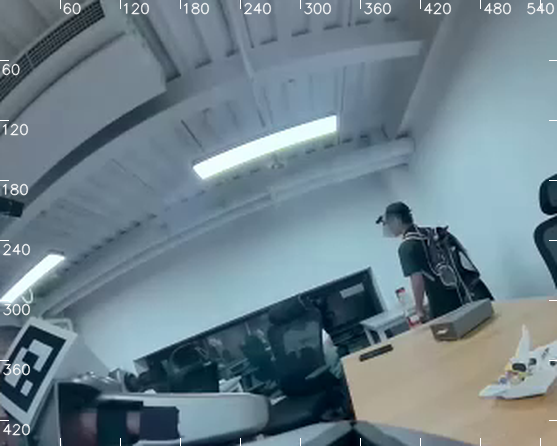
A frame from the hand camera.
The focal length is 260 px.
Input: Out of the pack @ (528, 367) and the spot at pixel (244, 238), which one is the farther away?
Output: The spot at pixel (244, 238).
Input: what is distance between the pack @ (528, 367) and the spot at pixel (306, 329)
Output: 1.63 m.
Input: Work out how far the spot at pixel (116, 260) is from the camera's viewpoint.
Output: 3.24 m.
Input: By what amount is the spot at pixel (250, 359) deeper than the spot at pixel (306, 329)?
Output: 1.25 m.
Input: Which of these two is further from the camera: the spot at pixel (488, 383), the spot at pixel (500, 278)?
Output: The spot at pixel (500, 278).
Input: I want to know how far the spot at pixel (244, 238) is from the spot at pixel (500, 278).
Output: 3.04 m.
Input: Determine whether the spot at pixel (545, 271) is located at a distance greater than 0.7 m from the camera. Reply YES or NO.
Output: YES.
